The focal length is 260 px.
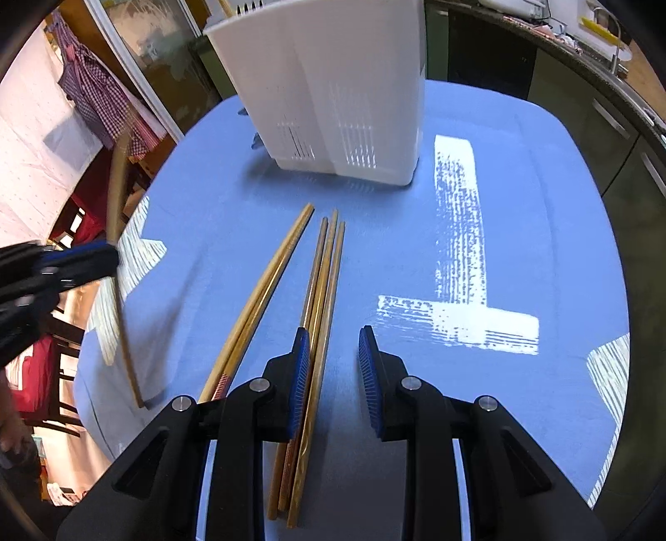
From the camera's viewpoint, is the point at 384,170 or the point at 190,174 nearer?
the point at 384,170

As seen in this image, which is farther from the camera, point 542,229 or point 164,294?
point 164,294

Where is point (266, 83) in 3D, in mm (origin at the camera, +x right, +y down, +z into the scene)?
(-45, -135, 139)

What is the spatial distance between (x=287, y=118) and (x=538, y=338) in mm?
245

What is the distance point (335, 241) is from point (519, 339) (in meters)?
0.15

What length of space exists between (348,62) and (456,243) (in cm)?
14.2

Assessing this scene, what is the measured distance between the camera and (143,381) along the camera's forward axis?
0.570ft

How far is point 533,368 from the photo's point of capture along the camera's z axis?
12.3cm

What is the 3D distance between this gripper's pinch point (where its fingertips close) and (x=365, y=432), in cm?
6.2

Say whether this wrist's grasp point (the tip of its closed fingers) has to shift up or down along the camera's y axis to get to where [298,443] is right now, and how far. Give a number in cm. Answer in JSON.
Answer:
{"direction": "down", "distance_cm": 6.9}

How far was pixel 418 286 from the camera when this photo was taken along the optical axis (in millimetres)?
165

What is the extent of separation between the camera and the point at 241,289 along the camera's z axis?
7.50 inches

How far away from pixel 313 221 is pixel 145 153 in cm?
120.3

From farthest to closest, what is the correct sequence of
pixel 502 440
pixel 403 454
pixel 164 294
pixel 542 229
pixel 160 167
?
1. pixel 160 167
2. pixel 164 294
3. pixel 542 229
4. pixel 403 454
5. pixel 502 440

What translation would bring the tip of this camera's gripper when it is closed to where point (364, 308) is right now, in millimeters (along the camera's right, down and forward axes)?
(21, -15, 37)

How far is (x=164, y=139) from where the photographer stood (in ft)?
2.75

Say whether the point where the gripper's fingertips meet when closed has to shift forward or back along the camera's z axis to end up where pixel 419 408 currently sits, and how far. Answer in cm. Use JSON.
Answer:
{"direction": "back", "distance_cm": 6.4}

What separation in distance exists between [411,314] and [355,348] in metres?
0.04

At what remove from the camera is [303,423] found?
0.455ft

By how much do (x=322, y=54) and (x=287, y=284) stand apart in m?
0.16

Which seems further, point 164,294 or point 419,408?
point 164,294

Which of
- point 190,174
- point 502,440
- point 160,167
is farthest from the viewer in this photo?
point 160,167

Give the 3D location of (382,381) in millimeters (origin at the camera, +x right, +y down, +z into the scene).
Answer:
(18, 37, 82)

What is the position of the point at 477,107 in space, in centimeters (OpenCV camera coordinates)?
(18.8, -21.5, 23.6)

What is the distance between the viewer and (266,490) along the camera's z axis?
4.83 inches

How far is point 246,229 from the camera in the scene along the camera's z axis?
0.706 ft

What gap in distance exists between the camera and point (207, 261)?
21.0cm
